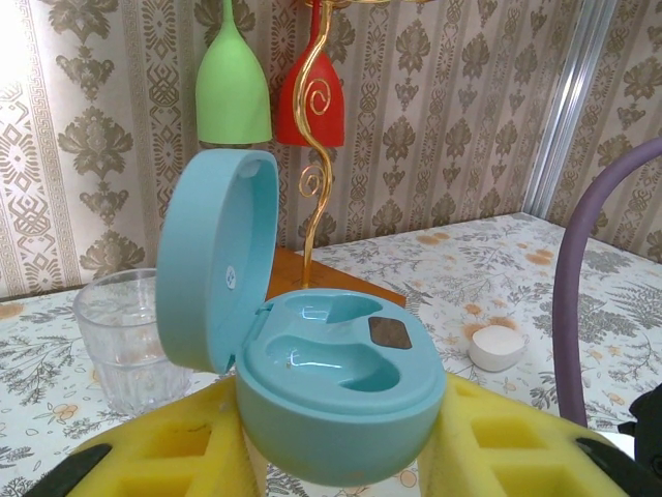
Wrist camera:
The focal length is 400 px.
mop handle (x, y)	no mop handle visible
pixel of the white round case	(497, 347)
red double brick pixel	no red double brick visible
dist the spot at (525, 239) to the spot at (303, 106)	53.9 cm
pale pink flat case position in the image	pale pink flat case not found
